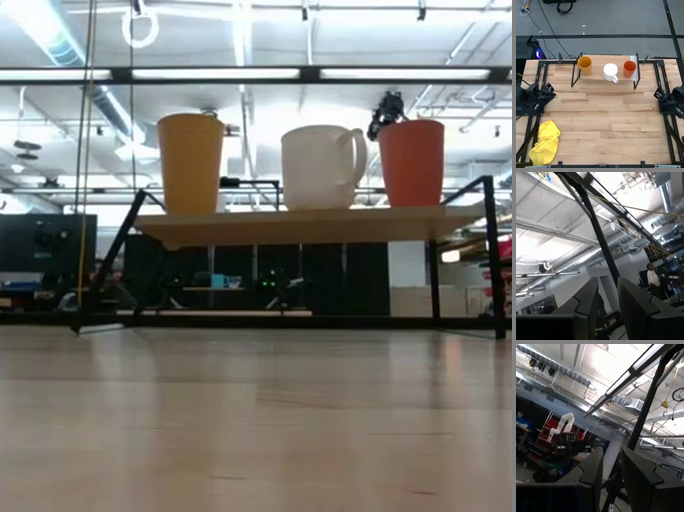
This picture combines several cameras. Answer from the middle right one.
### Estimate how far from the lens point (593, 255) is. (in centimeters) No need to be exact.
Depth: 527 cm.

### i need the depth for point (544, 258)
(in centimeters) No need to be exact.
470 cm from the camera.

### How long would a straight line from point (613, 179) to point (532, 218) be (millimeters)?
1761 mm

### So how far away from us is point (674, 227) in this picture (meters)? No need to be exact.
I'd estimate 4.97 m.

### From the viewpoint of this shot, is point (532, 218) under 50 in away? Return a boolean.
false

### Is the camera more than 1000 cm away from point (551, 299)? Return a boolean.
false

